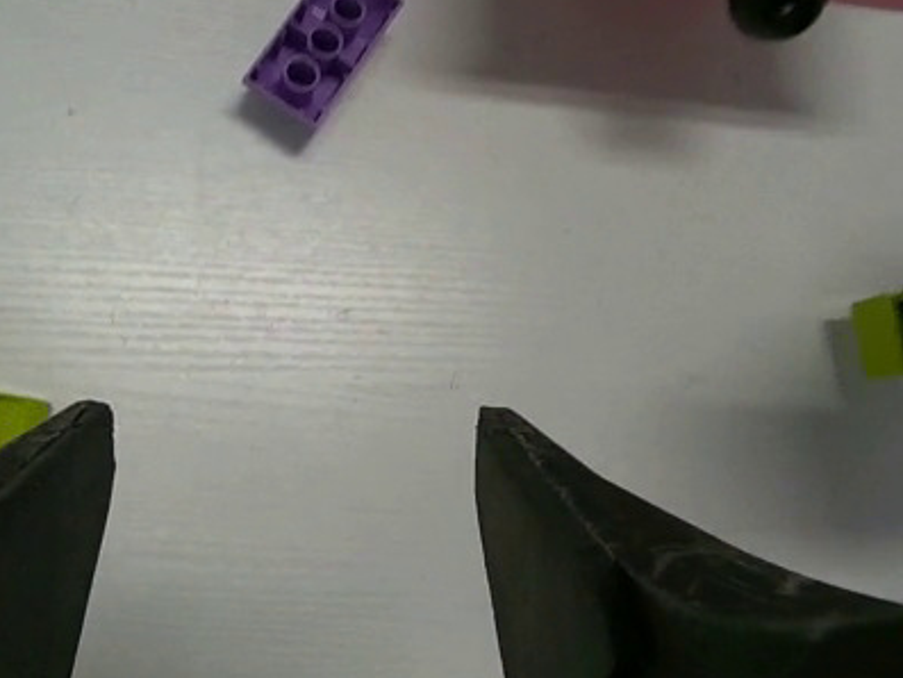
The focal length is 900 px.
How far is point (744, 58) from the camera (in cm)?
38.7
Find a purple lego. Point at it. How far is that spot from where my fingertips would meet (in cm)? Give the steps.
Where the fingertips would meet: pixel (289, 425), depth ~ 14.9 cm
Purple lego: pixel (346, 10), depth ~ 33.5 cm
Ahead = object depth - fingertip depth = 33.5 - 14.9 = 18.6 cm
Right of the fingertips ~ 1.5 cm
Down from the fingertips ~ -13.5 cm
Distance = sqrt(ahead**2 + right**2 + down**2) = sqrt(18.6**2 + 1.5**2 + (-13.5)**2) = 23.0 cm
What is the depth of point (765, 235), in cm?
37.5
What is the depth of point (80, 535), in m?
0.132
